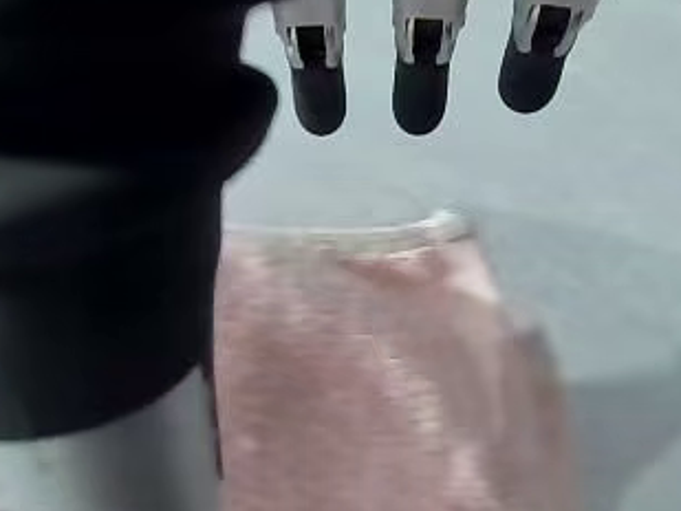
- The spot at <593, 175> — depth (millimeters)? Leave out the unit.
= 269
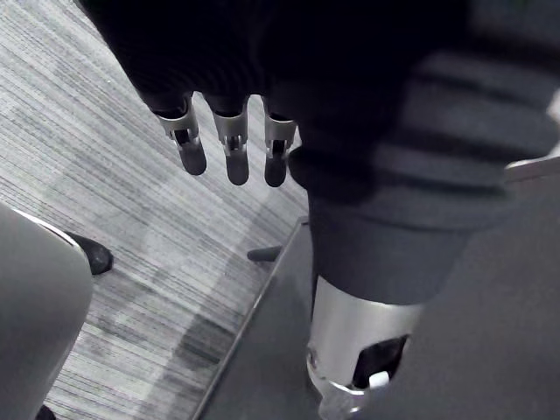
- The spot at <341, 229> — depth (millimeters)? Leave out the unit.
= 60
